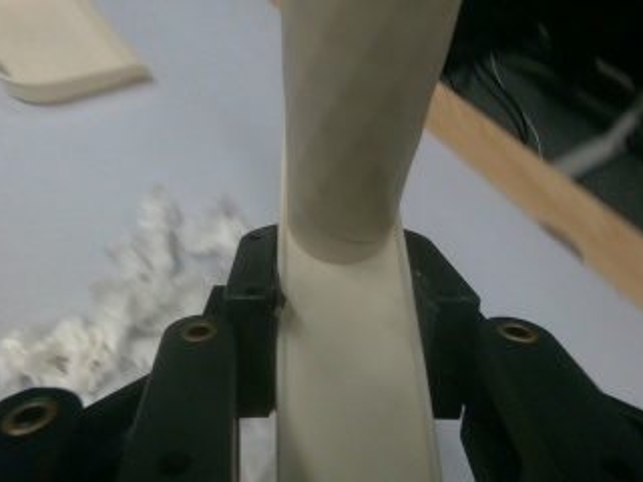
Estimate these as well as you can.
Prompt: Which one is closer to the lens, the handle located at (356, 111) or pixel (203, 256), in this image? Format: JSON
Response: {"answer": "handle located at (356, 111)"}

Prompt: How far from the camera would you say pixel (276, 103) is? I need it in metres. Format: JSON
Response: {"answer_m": 0.351}

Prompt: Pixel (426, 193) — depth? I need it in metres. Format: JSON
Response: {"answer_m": 0.322}

